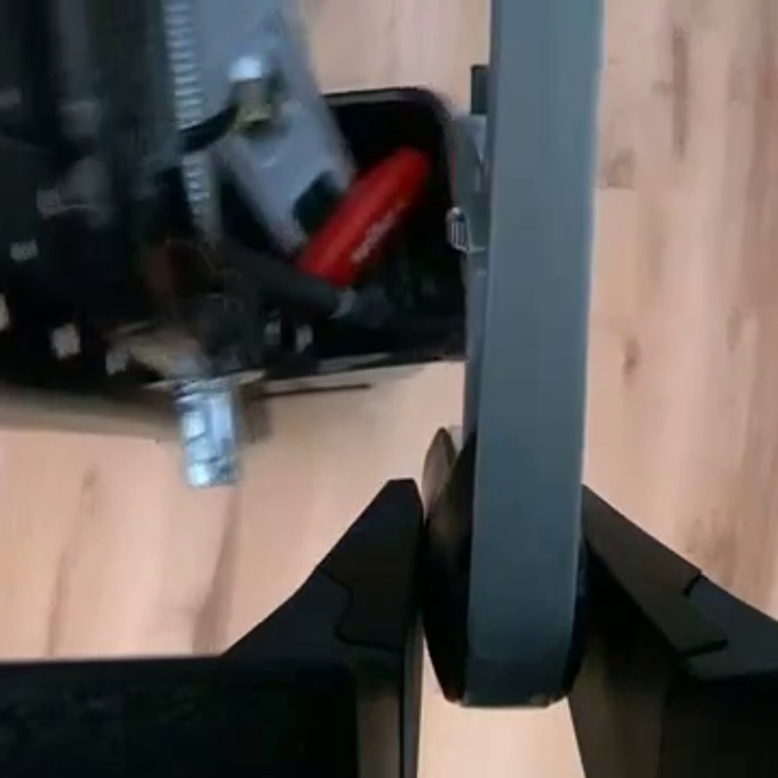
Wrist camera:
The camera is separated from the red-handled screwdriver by 25 centimeters.
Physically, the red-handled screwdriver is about 6 centimeters in length.
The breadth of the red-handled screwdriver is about 2 centimeters.
